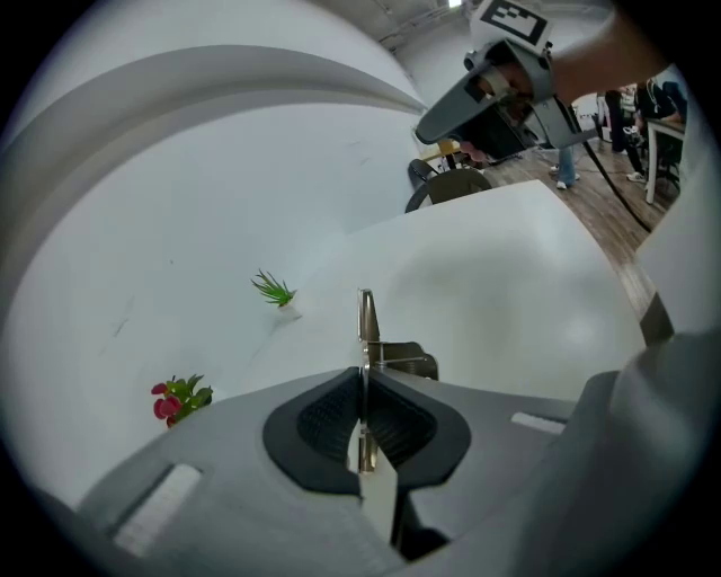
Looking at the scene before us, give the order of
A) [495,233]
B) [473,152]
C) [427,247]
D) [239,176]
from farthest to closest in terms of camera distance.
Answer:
[239,176] > [427,247] > [495,233] > [473,152]

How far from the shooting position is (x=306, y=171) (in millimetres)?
516

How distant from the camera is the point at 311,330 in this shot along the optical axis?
1.044 ft

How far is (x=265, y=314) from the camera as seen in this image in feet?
1.302

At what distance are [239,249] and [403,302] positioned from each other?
0.395 metres

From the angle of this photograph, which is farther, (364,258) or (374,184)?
(374,184)

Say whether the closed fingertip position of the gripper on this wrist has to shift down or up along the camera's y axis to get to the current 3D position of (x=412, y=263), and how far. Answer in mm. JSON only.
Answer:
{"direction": "up", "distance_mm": 97}

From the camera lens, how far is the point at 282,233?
447 millimetres

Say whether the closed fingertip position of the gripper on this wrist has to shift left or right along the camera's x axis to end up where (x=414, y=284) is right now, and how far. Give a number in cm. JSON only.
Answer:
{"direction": "right", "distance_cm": 7.6}

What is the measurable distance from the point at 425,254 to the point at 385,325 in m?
0.157

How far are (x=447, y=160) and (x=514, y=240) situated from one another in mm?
1933

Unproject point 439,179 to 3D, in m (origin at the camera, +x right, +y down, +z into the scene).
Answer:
(0.503, -0.685, 0.926)

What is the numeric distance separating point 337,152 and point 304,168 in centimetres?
23.4

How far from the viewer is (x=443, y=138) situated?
13.2cm

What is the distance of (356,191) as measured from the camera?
2.311ft

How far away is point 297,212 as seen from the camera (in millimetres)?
489

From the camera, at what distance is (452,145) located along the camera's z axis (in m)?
1.155

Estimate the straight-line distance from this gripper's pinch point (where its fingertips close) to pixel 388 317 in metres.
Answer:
0.139

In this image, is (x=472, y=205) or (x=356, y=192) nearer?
(x=472, y=205)

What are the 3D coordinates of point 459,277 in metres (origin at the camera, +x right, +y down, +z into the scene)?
(0.140, -0.013, 0.223)

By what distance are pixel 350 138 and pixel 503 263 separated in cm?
93.1

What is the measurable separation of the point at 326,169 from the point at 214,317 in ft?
2.044

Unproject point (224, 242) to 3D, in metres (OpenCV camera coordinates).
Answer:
(-0.324, -0.104, 0.333)

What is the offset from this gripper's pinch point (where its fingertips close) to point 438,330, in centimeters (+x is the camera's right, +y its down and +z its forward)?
(8.4, -0.1, 7.8)

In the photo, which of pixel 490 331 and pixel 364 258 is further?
pixel 364 258

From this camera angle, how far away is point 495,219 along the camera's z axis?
0.259 metres

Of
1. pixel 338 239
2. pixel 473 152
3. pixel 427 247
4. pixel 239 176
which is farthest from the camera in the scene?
pixel 338 239
